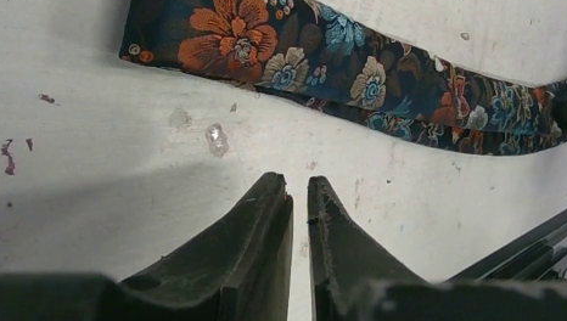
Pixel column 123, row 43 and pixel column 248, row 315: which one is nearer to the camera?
pixel column 248, row 315
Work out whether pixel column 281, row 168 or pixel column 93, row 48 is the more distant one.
pixel column 281, row 168
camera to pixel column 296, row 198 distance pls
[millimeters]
around 211 millimeters
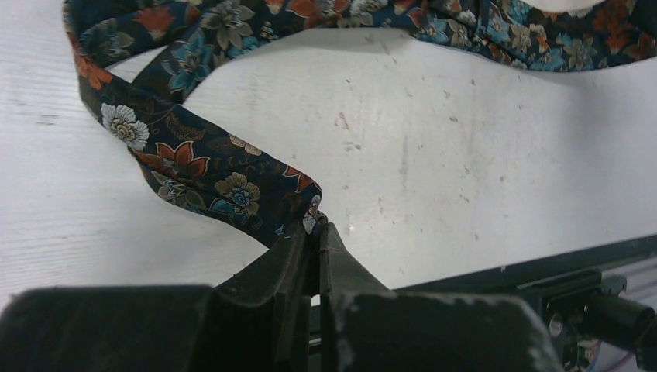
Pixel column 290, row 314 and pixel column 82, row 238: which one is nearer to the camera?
pixel column 290, row 314
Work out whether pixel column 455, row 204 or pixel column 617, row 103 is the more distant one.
pixel column 617, row 103
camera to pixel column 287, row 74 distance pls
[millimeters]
around 243 millimeters
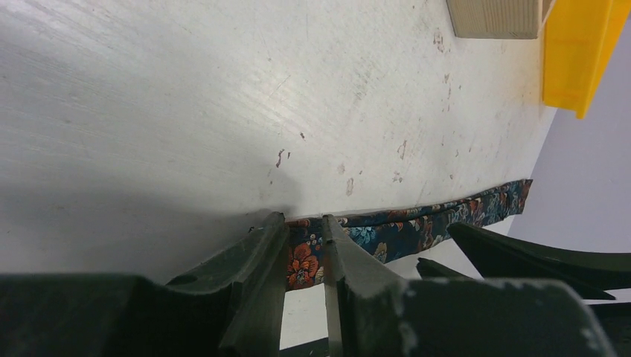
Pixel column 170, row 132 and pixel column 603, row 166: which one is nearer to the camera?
pixel column 170, row 132
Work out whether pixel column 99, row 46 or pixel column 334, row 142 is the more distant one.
pixel column 334, row 142
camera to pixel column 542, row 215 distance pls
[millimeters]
around 727 millimeters
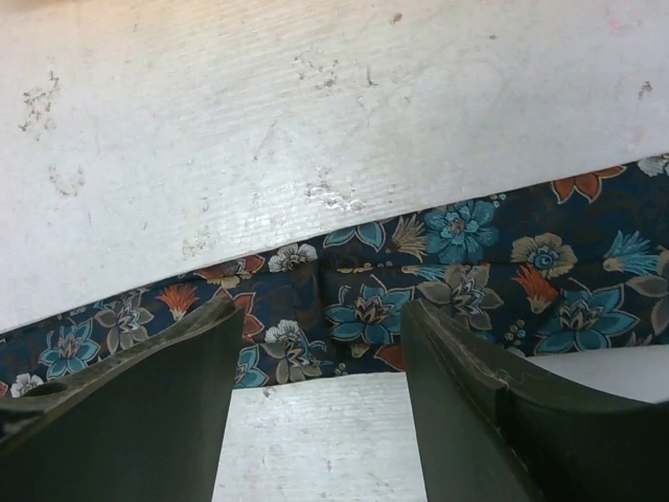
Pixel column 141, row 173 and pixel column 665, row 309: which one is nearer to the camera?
pixel column 665, row 309
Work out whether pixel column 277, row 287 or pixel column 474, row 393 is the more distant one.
pixel column 277, row 287
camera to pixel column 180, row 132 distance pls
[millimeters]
around 231 millimeters
